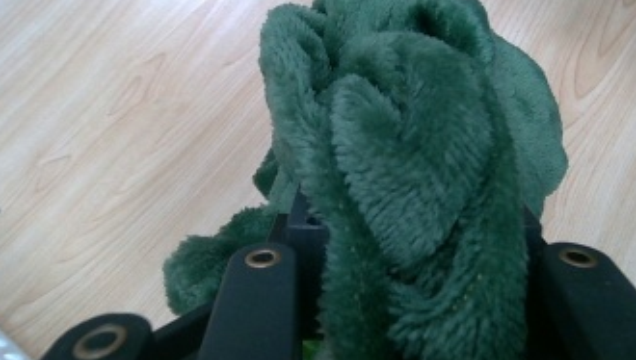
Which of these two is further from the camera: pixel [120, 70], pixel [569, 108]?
pixel [120, 70]

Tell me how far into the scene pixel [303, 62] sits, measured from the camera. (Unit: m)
0.090 m

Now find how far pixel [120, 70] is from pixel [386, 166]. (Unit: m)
0.307 m

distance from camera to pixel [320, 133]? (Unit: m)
0.081 m

